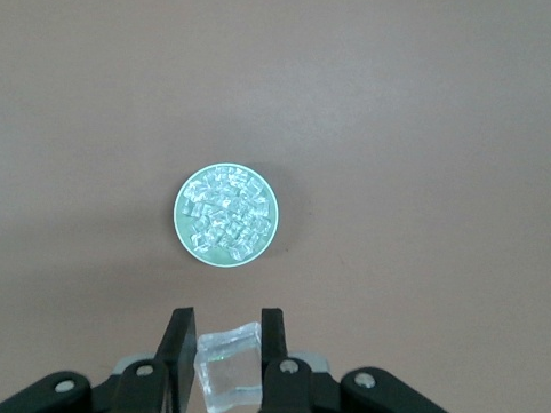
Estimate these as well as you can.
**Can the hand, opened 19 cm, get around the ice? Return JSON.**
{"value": true}

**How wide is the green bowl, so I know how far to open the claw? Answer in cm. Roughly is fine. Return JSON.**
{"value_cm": 14}

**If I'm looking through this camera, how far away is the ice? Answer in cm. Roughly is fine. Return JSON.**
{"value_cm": 59}

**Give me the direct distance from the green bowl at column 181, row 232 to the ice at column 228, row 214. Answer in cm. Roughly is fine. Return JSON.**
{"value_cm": 7}

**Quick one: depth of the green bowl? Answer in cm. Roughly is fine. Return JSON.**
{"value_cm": 58}

